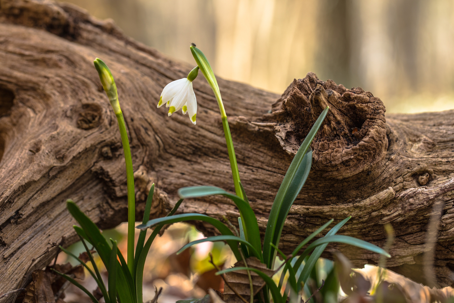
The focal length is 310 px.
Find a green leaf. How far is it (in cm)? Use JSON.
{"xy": [286, 190], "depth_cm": 15.2}
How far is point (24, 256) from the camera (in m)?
0.17
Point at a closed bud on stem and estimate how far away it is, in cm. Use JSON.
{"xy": [108, 84], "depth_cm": 13.4}
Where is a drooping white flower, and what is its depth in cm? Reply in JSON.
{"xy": [180, 96], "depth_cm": 15.2}
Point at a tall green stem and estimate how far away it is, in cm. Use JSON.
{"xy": [127, 157], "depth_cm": 14.6}
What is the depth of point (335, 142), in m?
0.18
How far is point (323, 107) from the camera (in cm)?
17.3
